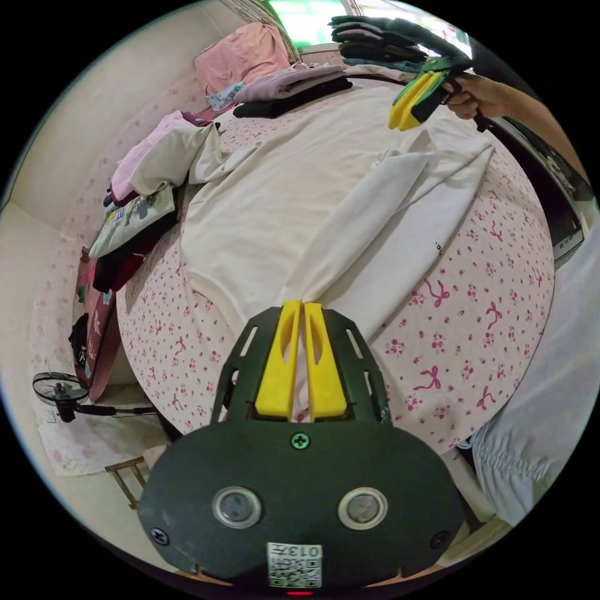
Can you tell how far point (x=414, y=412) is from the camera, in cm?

Approximately 13.3 centimeters.

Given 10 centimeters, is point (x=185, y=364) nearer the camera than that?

Nope.

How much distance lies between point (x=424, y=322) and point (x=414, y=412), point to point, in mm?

Approximately 92 millimeters.

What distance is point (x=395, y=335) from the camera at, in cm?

Approximately 15.5 centimeters.

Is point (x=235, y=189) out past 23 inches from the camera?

Nope.

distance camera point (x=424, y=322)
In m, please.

Approximately 0.149 meters.

